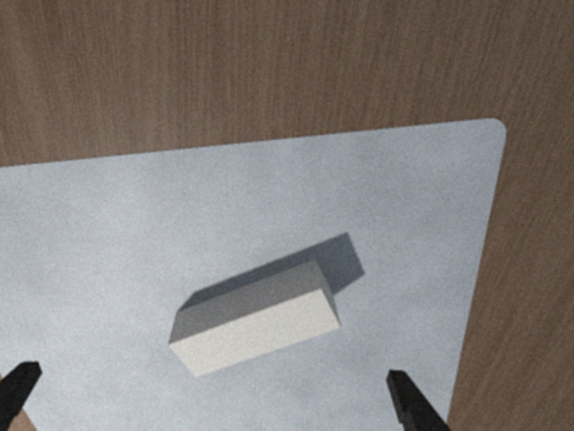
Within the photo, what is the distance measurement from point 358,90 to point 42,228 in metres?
0.20

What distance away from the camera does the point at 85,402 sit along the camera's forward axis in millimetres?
311

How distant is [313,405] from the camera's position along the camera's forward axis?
328 mm

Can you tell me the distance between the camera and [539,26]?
0.638ft

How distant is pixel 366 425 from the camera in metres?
0.35

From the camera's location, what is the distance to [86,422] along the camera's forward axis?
1.061 ft

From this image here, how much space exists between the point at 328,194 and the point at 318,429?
23.1 centimetres

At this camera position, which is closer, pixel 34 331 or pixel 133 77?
pixel 133 77

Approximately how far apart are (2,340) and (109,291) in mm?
96

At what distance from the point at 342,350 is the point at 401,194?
0.438 feet

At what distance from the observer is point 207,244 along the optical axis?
24.4 centimetres

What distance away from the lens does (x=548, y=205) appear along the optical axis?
0.804 ft

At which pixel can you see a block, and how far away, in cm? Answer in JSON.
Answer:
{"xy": [255, 320], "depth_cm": 23.7}

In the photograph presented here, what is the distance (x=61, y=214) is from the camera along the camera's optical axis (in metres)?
0.23

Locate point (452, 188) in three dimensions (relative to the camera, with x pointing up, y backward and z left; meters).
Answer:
(0.016, -0.235, -0.098)

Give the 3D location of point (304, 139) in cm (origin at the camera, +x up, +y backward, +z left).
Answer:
(4.2, -21.4, -0.9)
